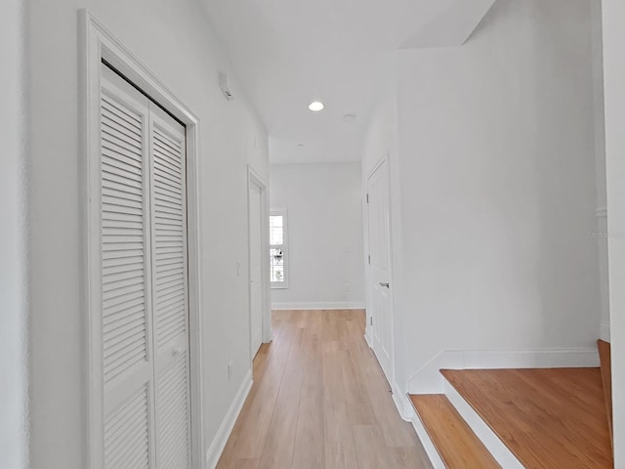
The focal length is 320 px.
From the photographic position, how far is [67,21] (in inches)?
31.5

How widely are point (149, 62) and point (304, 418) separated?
2.29 metres

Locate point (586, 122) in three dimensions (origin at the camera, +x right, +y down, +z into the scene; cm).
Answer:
(187, -77, 216)

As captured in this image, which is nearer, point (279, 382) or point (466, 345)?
point (466, 345)

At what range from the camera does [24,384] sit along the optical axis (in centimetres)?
67

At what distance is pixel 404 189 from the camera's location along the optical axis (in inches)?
85.4

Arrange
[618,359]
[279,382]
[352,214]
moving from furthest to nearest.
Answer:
[352,214] → [279,382] → [618,359]

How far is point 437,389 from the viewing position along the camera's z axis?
215 centimetres

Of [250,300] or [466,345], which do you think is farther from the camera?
[250,300]

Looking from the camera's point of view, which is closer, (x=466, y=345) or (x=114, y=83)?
(x=114, y=83)

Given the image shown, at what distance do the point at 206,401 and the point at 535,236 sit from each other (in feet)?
7.62

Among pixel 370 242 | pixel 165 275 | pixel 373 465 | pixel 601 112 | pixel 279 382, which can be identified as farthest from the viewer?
pixel 370 242

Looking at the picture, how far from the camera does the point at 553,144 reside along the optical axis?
7.09 feet

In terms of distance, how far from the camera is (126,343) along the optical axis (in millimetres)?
1126

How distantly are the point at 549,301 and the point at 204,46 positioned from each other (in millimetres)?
2705

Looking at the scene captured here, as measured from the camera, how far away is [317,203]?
562 cm

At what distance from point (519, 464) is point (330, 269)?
430 cm

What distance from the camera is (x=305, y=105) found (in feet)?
10.1

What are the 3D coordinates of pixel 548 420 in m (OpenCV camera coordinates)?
(1.18, 0.93, 1.58)

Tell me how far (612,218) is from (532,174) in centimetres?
147

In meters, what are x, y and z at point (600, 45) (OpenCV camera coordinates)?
(1.93, -1.27, 2.12)

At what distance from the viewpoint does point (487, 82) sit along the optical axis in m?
2.17

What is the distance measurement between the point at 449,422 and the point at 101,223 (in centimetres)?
204
